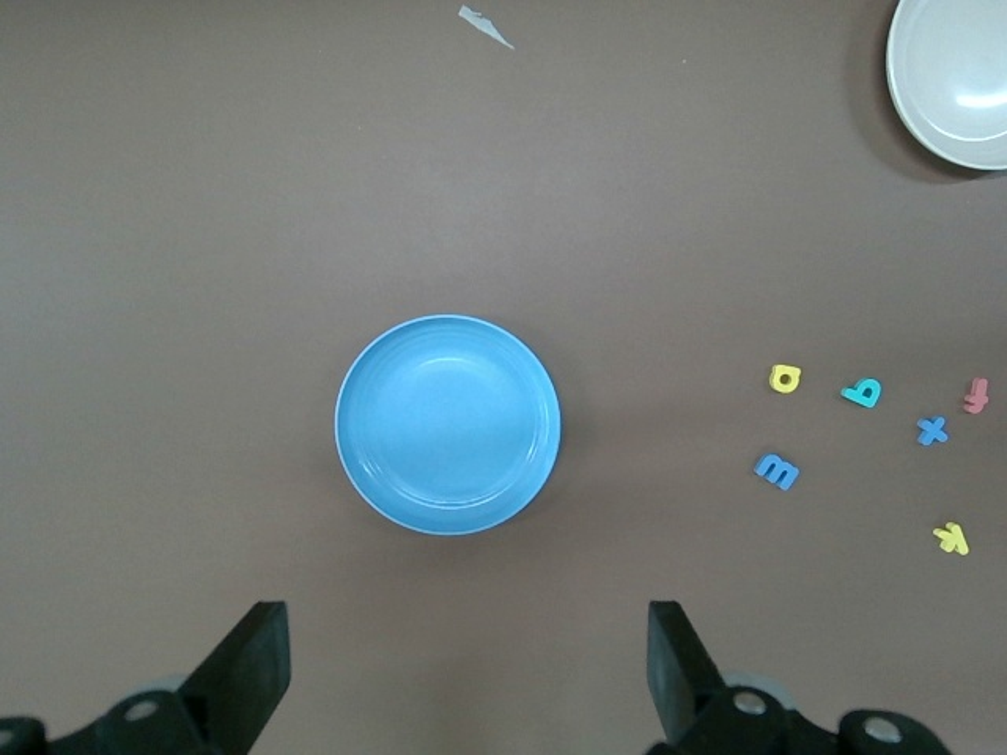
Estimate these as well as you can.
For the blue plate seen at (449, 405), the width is 0.196 meters.
